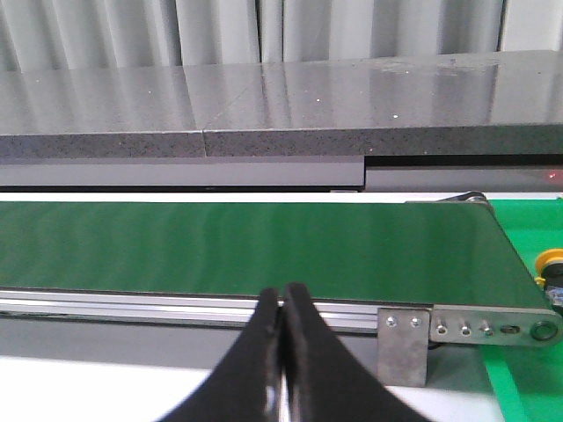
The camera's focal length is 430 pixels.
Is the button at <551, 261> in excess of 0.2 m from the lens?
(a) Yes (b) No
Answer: (a) Yes
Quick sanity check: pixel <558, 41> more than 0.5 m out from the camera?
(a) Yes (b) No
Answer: (a) Yes
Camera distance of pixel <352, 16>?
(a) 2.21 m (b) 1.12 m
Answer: (b) 1.12 m
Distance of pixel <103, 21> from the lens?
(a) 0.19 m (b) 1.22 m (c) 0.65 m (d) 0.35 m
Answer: (b) 1.22 m
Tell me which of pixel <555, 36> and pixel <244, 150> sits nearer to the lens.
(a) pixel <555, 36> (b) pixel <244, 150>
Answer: (b) pixel <244, 150>
